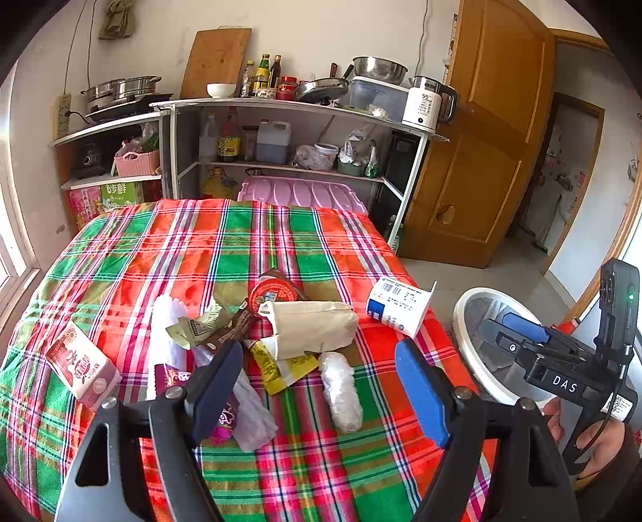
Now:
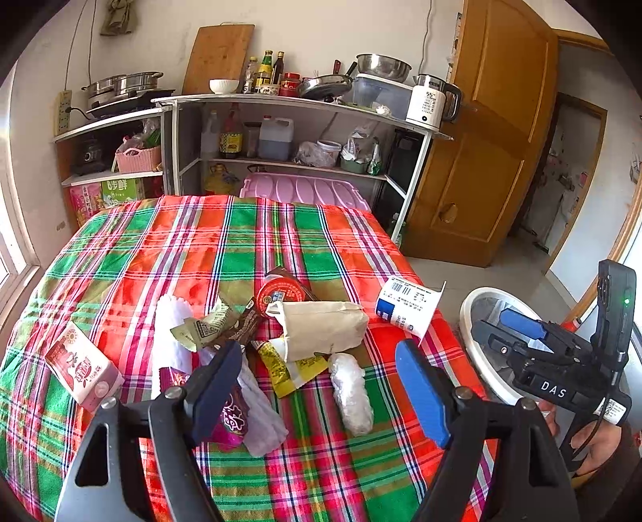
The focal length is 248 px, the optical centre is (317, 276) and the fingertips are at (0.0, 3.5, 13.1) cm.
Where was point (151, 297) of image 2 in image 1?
[149, 298]
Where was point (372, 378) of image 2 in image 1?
[362, 377]
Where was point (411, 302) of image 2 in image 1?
[401, 302]
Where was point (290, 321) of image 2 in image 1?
[280, 320]
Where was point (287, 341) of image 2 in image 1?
[277, 340]
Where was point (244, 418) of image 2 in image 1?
[234, 413]
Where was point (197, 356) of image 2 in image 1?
[191, 354]
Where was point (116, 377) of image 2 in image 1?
[114, 374]
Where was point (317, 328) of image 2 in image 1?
[308, 327]
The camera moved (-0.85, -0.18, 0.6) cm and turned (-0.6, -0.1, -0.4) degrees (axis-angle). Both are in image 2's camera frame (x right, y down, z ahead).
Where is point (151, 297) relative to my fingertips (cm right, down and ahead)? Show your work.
Same point in image 1: (149, 298)
Lens distortion: too large to triangulate
Depth by eye ≈ 23.0 cm
Right of the camera ≈ -18.4 cm
Down from the camera ≈ 2.4 cm
From the fingertips = (right, down, depth) - fingertips = (-18.4, 2.4, 23.0) - (0.0, 3.5, 13.1) = (-18.4, -1.1, 9.9) cm
Between the fingers? no
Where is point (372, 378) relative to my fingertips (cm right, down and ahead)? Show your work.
Same point in image 1: (362, 377)
Lens distortion: too large to triangulate
Depth by eye ≈ 21.0 cm
Right of the camera ≈ 5.1 cm
Down from the camera ≈ 9.4 cm
From the fingertips = (right, down, depth) - fingertips = (5.1, 9.4, 21.0) - (0.0, 3.5, 13.1) = (5.1, 5.9, 7.9) cm
Between the fingers? no
